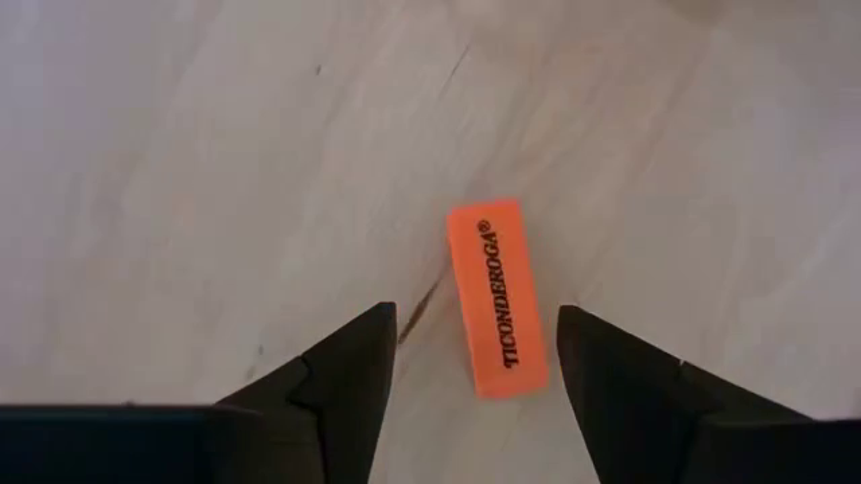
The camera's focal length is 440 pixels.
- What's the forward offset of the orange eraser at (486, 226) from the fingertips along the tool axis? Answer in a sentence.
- In the pointing direction, the distance still to close between the jaws and the orange eraser at (486, 226) is 0.025 m.
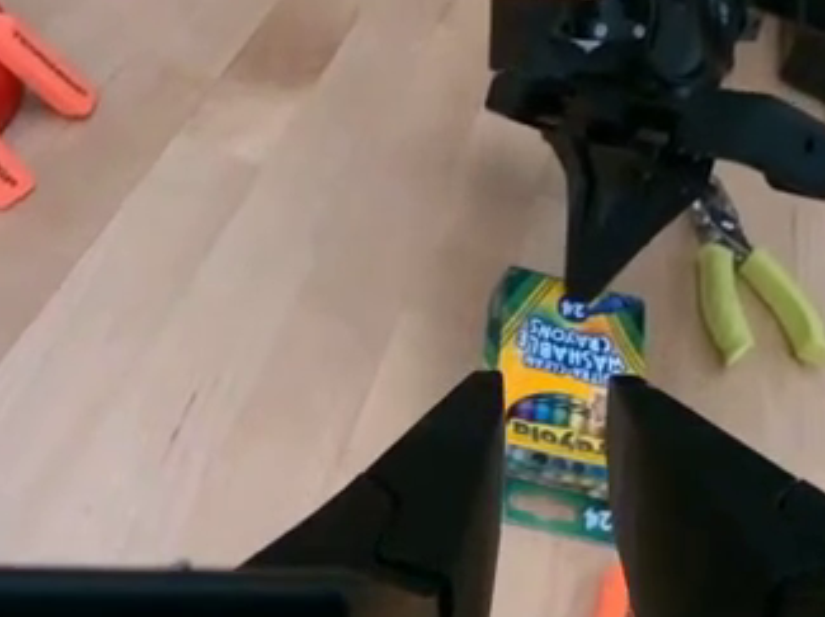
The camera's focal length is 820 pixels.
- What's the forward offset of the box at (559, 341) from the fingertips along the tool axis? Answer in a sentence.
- In the pointing direction, the distance still to close between the jaws and the box at (559, 341) is 0.247 m.
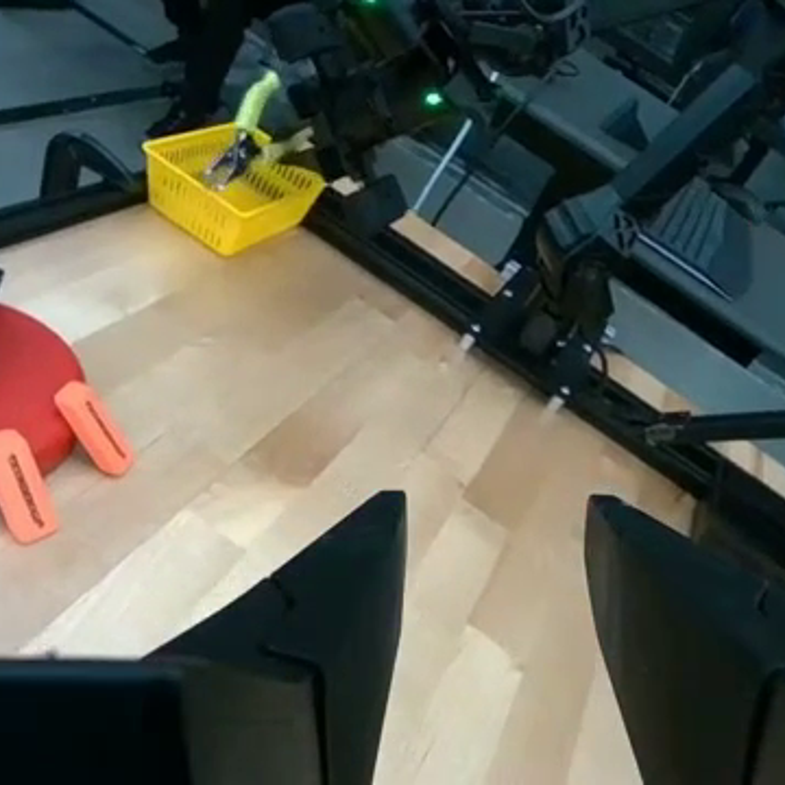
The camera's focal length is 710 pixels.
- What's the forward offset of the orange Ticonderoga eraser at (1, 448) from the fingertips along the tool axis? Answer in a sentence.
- In the pointing direction, the distance still to close between the jaws and the orange Ticonderoga eraser at (1, 448) is 0.235 m.
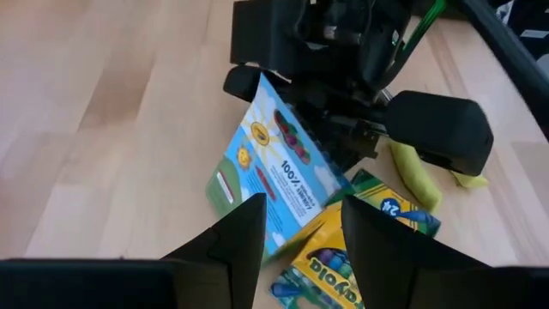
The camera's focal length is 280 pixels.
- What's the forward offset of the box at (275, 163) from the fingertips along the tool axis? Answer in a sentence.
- In the pointing direction, the distance still to close between the jaws and the box at (275, 163) is 0.037 m.
